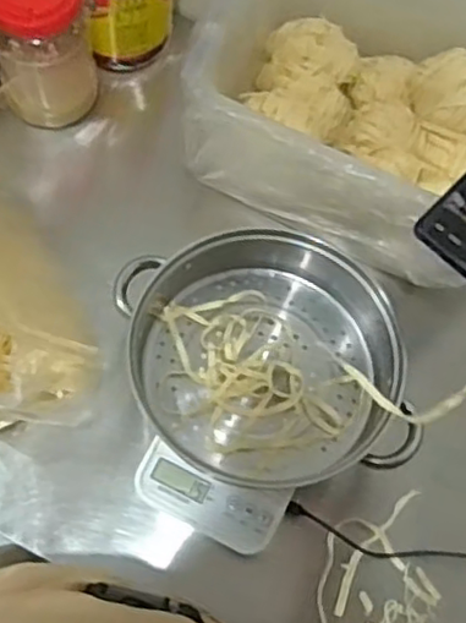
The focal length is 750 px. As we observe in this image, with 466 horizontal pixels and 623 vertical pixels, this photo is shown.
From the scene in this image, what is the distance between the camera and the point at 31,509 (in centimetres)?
66.7

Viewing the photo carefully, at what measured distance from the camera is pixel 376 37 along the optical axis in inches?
31.02

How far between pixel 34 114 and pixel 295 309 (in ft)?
1.174

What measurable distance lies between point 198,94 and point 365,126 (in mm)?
176

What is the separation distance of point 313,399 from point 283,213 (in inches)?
6.92

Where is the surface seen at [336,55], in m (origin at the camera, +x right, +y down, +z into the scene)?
(0.100, -0.251, 0.765)

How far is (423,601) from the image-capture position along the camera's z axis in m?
0.671

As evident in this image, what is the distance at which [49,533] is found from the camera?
652 mm

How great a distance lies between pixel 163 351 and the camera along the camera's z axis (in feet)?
2.306

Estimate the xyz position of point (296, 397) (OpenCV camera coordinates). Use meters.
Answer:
(0.057, 0.079, 0.693)

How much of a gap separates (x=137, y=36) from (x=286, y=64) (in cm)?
18.4

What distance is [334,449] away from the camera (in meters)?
0.676

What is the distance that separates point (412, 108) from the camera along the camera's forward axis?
0.745m

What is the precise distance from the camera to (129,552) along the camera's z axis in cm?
65.7

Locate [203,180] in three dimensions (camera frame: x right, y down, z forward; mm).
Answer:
(-29, -123, 721)

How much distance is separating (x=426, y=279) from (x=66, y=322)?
330mm

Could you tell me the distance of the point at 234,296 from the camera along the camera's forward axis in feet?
2.389
